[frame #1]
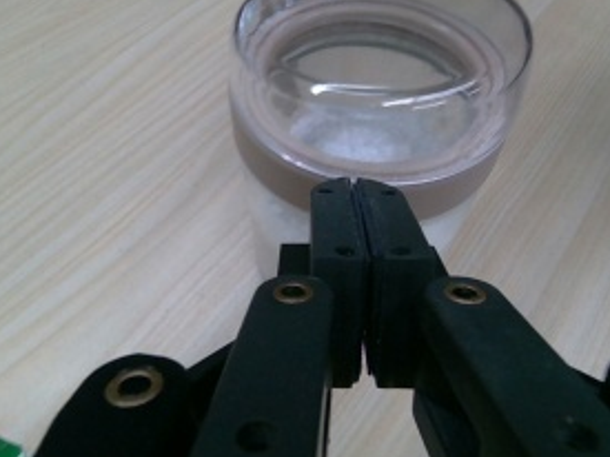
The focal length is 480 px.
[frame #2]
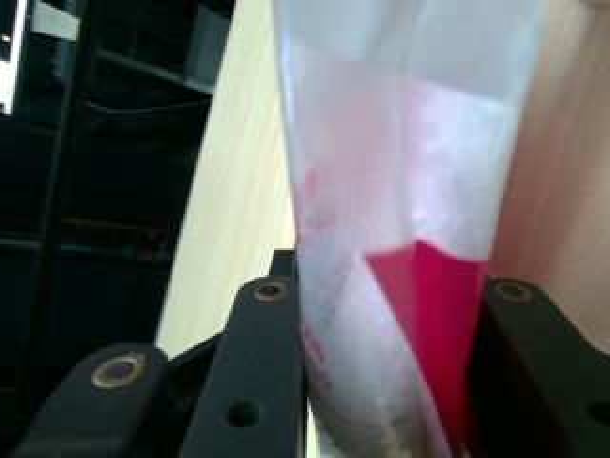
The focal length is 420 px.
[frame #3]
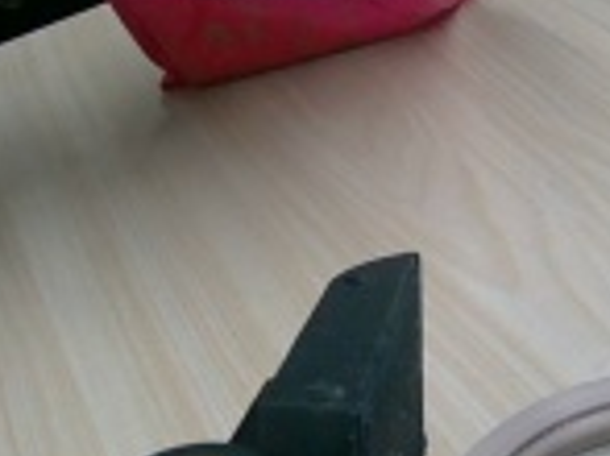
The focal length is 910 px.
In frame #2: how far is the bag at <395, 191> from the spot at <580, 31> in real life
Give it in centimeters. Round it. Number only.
13
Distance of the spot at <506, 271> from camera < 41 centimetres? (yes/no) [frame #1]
Yes.
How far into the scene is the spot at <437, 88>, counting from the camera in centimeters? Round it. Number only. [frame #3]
37
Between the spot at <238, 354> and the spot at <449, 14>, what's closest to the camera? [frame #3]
spot at <238, 354>
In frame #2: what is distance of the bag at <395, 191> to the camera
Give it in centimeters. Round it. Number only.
6
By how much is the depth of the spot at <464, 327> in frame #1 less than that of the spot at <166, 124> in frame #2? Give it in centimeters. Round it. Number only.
173
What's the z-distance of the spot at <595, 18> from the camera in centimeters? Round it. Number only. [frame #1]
30
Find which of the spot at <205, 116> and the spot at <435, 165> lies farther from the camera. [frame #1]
spot at <205, 116>
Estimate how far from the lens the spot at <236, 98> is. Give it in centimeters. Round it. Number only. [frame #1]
13
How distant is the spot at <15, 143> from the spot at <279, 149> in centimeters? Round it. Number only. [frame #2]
184
